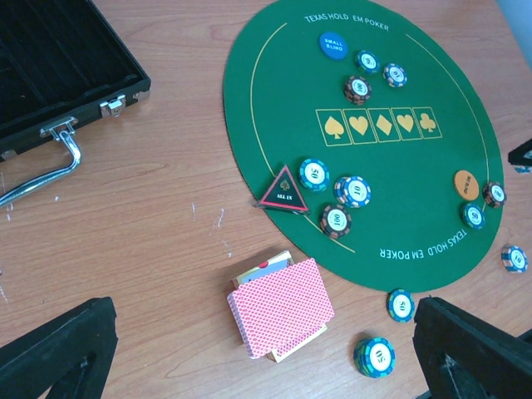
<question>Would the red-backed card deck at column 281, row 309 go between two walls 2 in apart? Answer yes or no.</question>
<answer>no</answer>
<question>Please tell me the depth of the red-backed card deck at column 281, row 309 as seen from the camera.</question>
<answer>12.4 in</answer>
